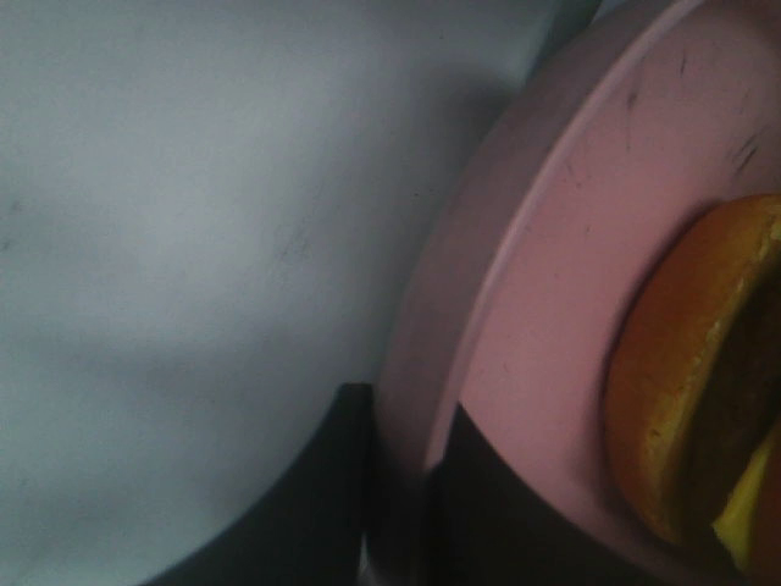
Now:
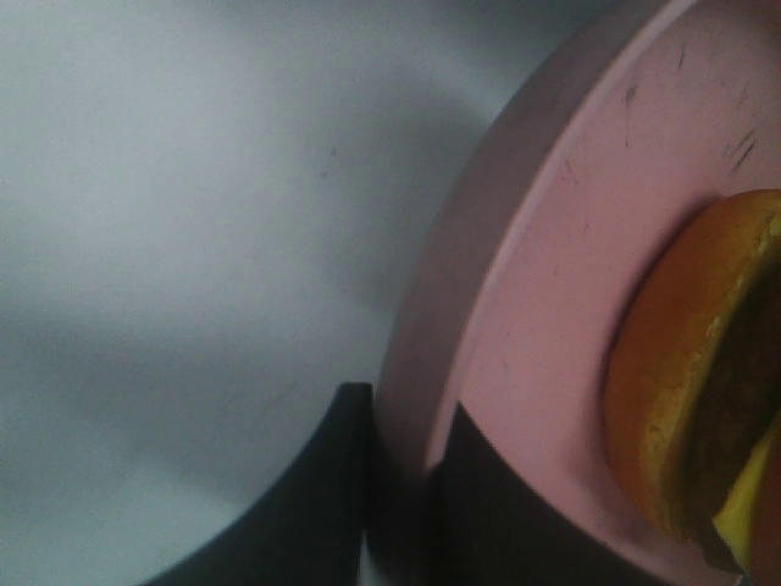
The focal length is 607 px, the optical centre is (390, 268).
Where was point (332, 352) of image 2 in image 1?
[129, 518]
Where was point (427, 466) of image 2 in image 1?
on the gripper
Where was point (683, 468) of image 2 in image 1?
moved
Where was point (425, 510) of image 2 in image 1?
on the gripper
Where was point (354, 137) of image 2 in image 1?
[92, 212]
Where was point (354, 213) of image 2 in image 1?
[121, 322]
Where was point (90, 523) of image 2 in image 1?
out of view
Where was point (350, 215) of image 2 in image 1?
[114, 326]
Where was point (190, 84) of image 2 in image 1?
out of view
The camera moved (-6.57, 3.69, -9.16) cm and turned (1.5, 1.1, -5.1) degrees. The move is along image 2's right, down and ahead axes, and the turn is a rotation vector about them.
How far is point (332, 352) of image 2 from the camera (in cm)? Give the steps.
Same point in image 1: (129, 518)
Lens distortion: small
Corrected for the turn = (129, 518) rotated by (-1.5, -1.1, 5.1) degrees = (90, 514)
Shift in x = 90 - 332 = -242 px
Pixels from centre = 90 - 390 = -300 px
Depth = (focal length * move right - pixels from centre * move ahead) / shift = (607 * (-6.57) - (-300) * (-9.16)) / (-242) = (-3987.99 - 2748) / (-242) = -6735.99 / (-242) = 27.8 cm
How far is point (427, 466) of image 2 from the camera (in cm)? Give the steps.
Same point in image 1: it moves with the camera, so can't triangulate
Depth ~ 8.6 cm
